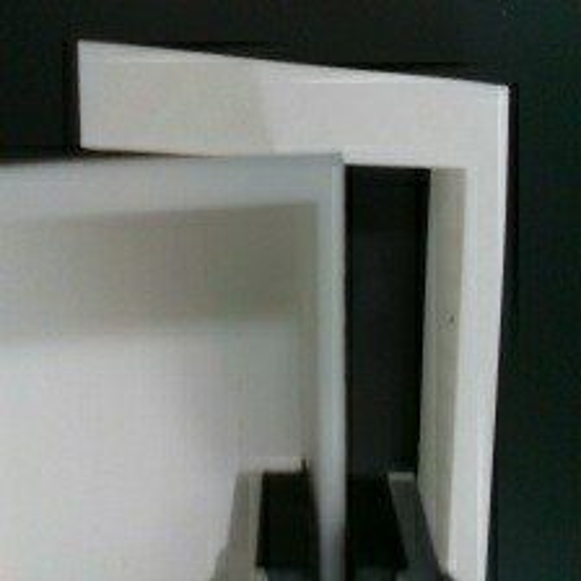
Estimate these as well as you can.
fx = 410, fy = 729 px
Query: Looking at this photo, what's the depth of the spot at [203, 76], in millimeters? Just the number.
Result: 151
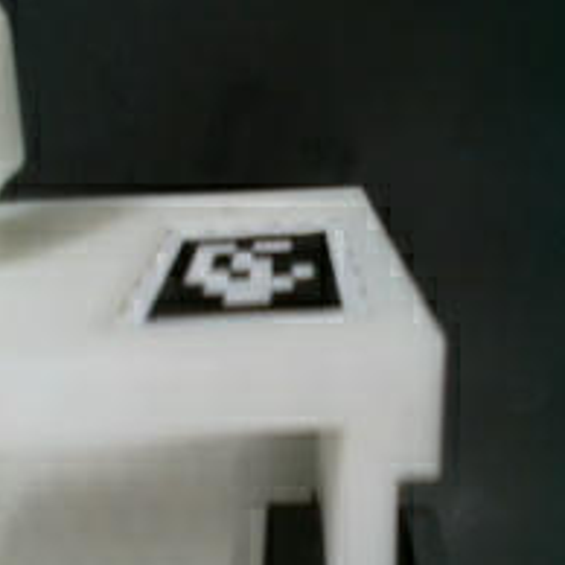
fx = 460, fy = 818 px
Query: Looking at this photo, what's the depth of the spot at [540, 246], in millimeters? Just the number.
Result: 133
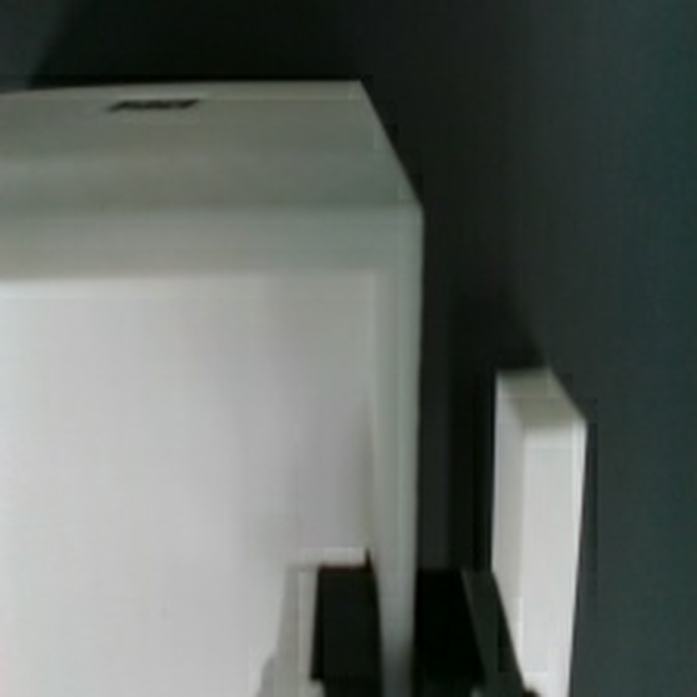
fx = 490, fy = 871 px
Query: Looking at this photo, what's the depth of the spot at [468, 480], in millimeters? Just the number.
Result: 202
